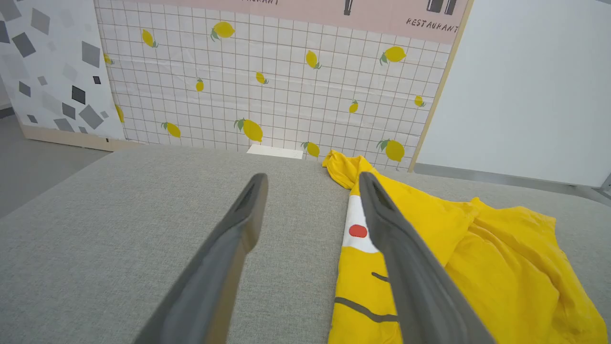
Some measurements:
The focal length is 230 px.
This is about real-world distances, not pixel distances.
**Question:** Measure how far the spot at pixel (335, 195) and the spot at pixel (556, 243) are from each other.
**Answer:** Approx. 31.3 cm.

**Question:** Need depth of the spot at pixel (516, 132) from the camera.
**Answer:** Approx. 107.4 cm.

**Question:** Taking the spot at pixel (556, 243) as the reference, how far behind it is the spot at pixel (108, 14) in depth?
**Answer:** Approx. 49.2 cm.

**Question:** How far off is the spot at pixel (74, 136) from the spot at pixel (380, 211)?
**Answer:** Approx. 143.7 cm.

**Question:** Find the distance between the spot at pixel (380, 211) and the camera.
**Answer:** Approx. 10.9 cm.

**Question:** Find the distance between the spot at pixel (74, 136) and the camera.
**Answer:** Approx. 104.3 cm.

**Question:** what's the real distance the spot at pixel (41, 54) to the spot at pixel (516, 132)
**Answer:** Approx. 207.0 cm.

